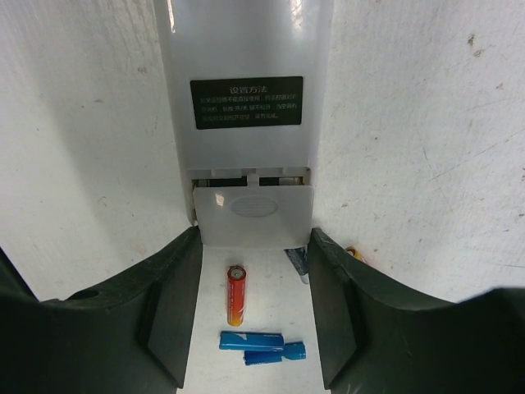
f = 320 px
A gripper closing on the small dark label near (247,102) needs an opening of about 1.6 centimeters.
